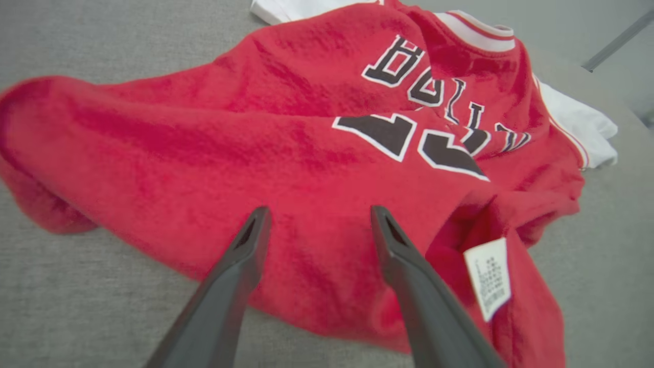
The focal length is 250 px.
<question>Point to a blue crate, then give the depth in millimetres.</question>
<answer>No blue crate in view.</answer>
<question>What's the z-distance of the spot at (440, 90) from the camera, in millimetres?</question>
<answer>192</answer>
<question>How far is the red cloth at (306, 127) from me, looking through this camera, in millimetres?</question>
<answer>129</answer>
